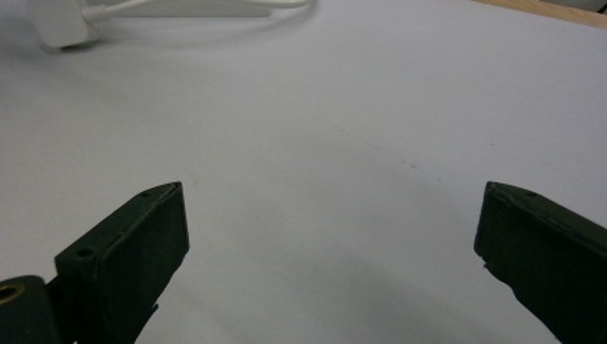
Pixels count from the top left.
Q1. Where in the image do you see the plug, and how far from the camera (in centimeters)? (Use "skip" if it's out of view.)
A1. 53,29, 23 centimetres

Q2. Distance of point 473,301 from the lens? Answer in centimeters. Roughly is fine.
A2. 13 centimetres

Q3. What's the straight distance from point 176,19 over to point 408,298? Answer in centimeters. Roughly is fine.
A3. 29 centimetres

